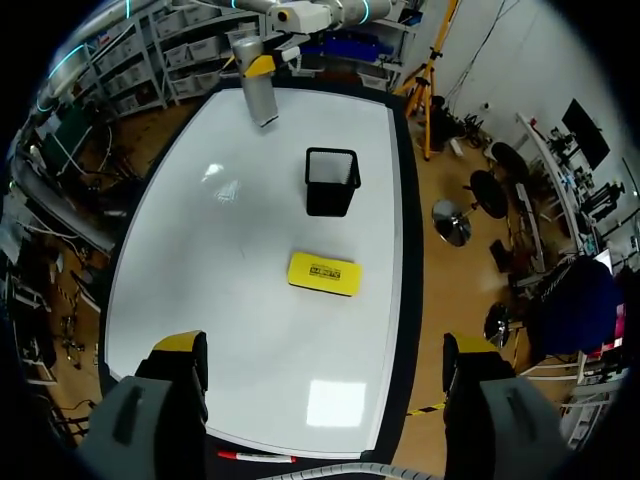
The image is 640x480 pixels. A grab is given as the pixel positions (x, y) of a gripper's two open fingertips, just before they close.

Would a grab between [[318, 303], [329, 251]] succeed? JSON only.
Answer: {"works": true}

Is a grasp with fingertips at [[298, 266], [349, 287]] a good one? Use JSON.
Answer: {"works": false, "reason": "too_narrow"}

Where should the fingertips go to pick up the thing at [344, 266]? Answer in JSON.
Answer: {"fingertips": [[319, 298], [328, 256]]}

